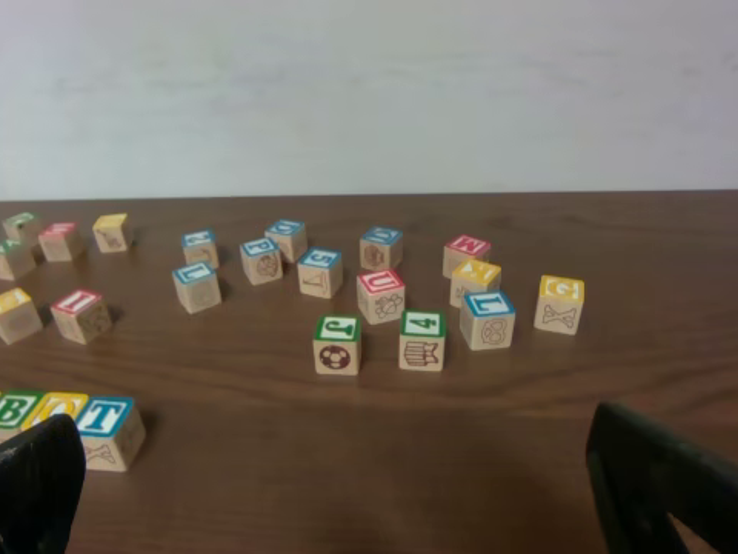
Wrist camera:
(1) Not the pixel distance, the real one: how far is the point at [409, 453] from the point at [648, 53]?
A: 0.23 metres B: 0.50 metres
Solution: B: 0.50 metres
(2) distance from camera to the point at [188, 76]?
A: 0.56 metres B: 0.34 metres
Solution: A: 0.56 metres
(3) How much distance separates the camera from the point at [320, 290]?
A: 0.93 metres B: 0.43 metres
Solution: B: 0.43 metres
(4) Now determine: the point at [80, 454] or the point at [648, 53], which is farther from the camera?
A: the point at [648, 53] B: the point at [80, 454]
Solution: A: the point at [648, 53]
